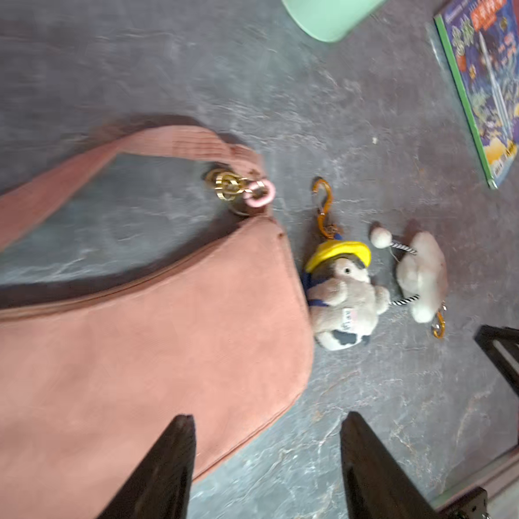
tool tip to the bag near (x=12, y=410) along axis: 4.1 centimeters.
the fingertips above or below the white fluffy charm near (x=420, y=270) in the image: Below.
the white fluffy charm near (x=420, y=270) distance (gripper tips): 29.0 centimeters.
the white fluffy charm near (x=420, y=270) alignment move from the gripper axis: Right: 17.0 centimeters and down: 6.9 centimeters.
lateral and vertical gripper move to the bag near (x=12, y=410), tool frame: Left: 13.1 centimeters and down: 4.6 centimeters.
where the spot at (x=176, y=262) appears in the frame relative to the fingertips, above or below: Above.
